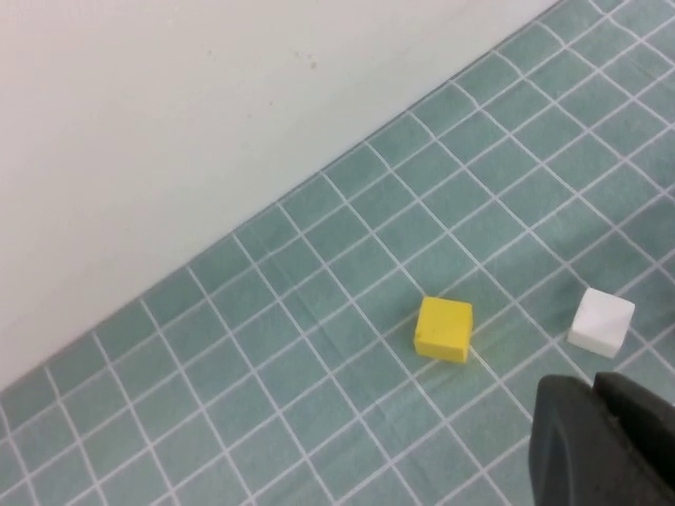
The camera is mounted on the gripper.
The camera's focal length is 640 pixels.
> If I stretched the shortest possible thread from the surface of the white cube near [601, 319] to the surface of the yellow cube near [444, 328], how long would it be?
6 cm
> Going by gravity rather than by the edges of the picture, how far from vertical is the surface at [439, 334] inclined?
89°
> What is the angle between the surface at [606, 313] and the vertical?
89°
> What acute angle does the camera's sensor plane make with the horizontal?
31°
